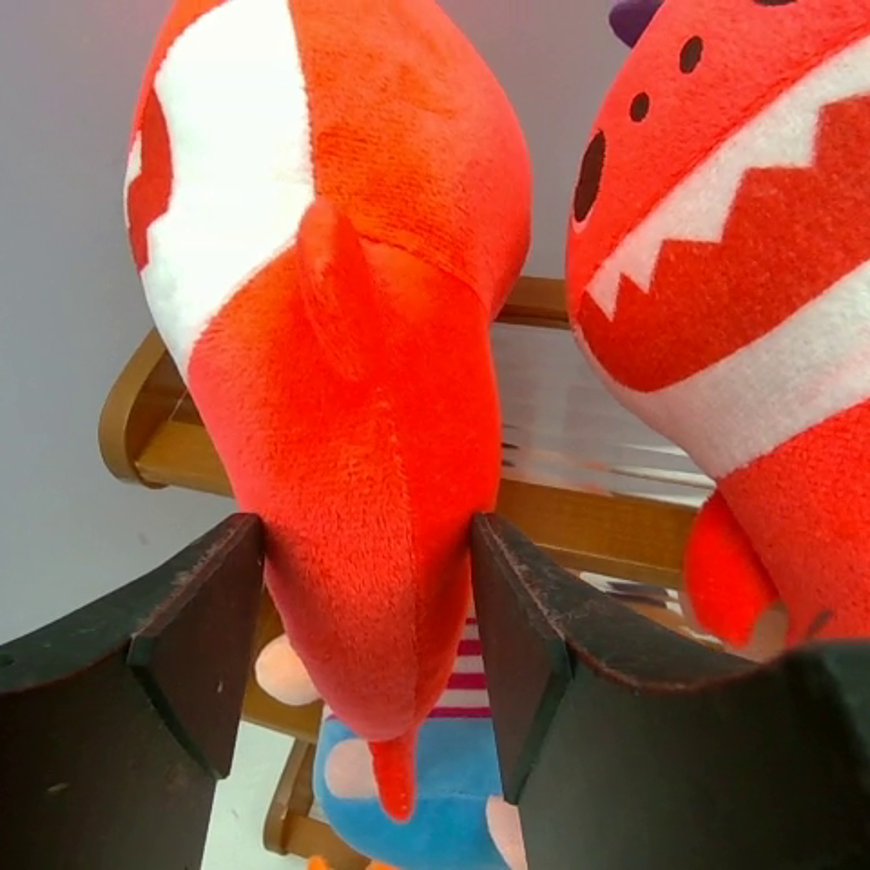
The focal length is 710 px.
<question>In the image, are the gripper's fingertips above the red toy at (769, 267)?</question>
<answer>no</answer>
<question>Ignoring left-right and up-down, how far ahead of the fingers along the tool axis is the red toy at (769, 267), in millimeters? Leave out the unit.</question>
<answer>21</answer>
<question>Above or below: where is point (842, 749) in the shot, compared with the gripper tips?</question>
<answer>below</answer>
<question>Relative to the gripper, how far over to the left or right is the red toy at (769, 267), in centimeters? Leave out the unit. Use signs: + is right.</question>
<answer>7.3</answer>
